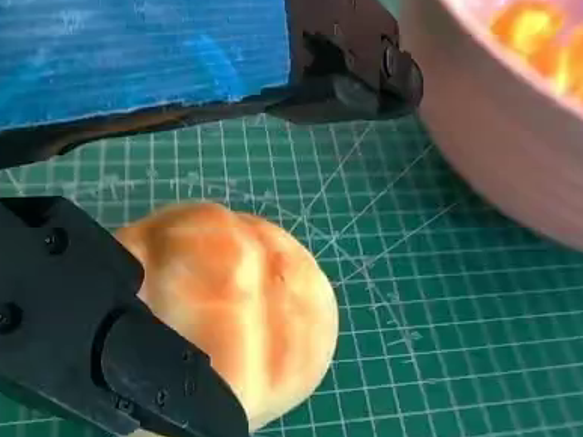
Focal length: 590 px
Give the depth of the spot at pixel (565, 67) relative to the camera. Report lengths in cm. The spot at pixel (565, 67) sits about 23.4 cm away.
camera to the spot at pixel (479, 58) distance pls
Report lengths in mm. Roughly 155 mm.
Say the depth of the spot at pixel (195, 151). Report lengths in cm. 24.0 cm.
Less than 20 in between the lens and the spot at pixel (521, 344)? yes
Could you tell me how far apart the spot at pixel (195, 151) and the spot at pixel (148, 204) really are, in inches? approx 1.2 in
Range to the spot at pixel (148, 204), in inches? 8.8 in from the camera.
